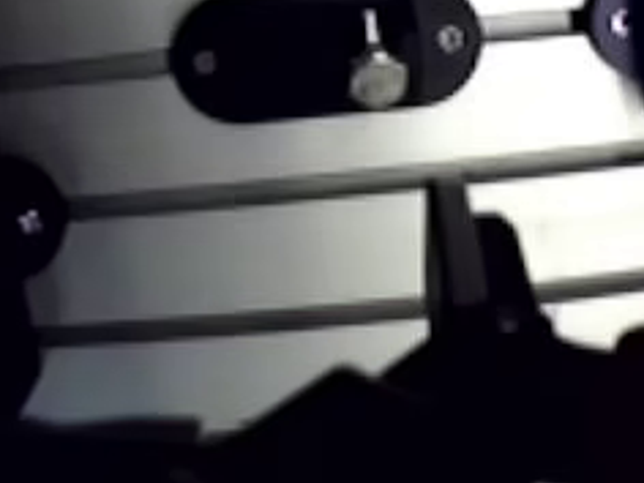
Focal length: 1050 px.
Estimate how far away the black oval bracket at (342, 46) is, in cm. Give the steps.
Real size ≈ 10.4 cm
Opposite edges: (170, 64), (482, 33)
Size in the image = √((482 - 170)² + (64 - 33)²) = 314 px
Depth = focal length × real size / size in the image = 1050 × 10.4 / 314 = 34.8 cm
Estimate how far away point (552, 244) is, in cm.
37.3
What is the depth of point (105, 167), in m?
0.364
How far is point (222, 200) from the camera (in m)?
0.372
